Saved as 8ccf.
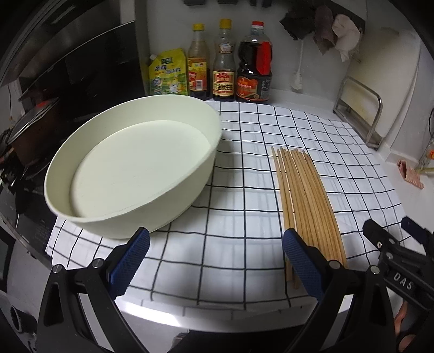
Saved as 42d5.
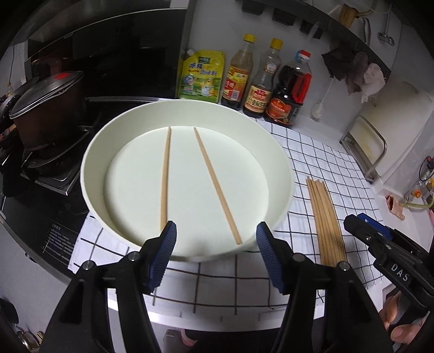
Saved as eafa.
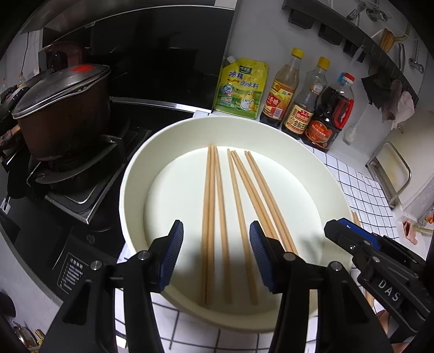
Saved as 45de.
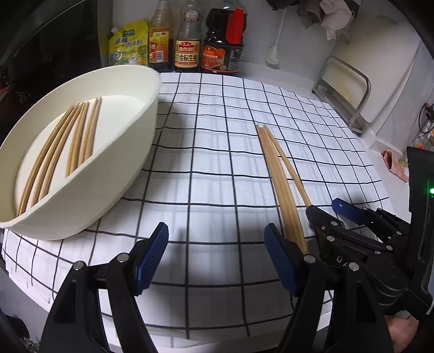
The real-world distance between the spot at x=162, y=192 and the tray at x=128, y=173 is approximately 4.4 cm.
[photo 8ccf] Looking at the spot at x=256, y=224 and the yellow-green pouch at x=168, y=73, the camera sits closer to the spot at x=256, y=224.
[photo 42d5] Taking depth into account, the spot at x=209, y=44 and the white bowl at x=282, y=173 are 43.9 cm apart.
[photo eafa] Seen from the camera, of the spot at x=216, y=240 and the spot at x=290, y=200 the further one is the spot at x=290, y=200.
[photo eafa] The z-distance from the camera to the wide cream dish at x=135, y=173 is 16.3 cm.
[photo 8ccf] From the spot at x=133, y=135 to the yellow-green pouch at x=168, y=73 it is 28.4 cm.
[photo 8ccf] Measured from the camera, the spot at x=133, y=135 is 29.2 cm away.
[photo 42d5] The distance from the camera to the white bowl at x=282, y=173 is 23.1 cm.
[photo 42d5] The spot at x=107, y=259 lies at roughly 15.7 cm from the camera.
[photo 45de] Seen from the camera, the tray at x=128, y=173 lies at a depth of 13.0 cm.
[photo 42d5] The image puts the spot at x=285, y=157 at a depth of 23.1 cm.
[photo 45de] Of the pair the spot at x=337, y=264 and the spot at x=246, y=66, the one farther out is the spot at x=246, y=66.
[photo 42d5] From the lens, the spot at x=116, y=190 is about 20.3 cm away.
